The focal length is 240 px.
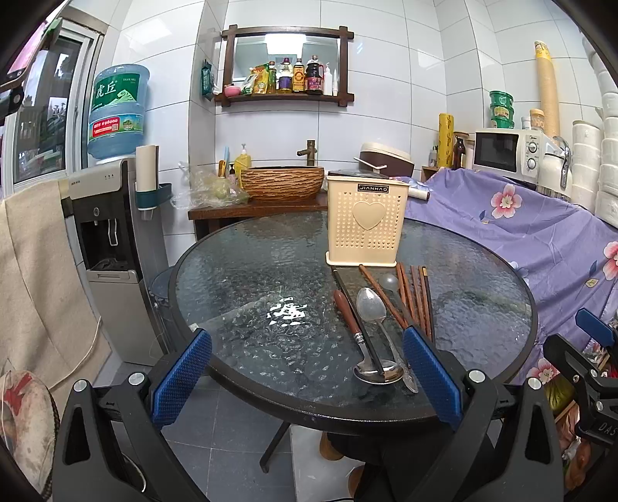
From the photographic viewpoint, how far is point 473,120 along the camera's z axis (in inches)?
37.48

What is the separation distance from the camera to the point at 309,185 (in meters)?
0.952

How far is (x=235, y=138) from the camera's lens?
1.160 meters

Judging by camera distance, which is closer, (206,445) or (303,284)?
(303,284)

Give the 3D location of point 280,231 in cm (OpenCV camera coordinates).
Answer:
(-7.3, -7.3, 61.6)

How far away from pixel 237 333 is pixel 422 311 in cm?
23.8

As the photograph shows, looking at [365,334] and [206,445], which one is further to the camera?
[206,445]

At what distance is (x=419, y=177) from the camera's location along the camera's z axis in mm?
1360

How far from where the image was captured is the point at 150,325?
797 millimetres

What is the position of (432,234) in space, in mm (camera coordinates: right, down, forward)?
(368, -76, 633)

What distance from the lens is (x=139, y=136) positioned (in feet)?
2.187

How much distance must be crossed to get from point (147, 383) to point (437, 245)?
2.056 ft

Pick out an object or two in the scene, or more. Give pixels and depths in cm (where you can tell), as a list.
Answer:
- wooden-handled ladle (357, 334): 24.6 cm
- round glass worktop (240, 278)

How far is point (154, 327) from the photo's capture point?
0.813 meters

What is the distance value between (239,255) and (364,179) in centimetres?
28.2

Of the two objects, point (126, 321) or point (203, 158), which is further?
point (203, 158)

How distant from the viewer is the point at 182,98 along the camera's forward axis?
2.326ft

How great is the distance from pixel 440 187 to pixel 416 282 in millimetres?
971
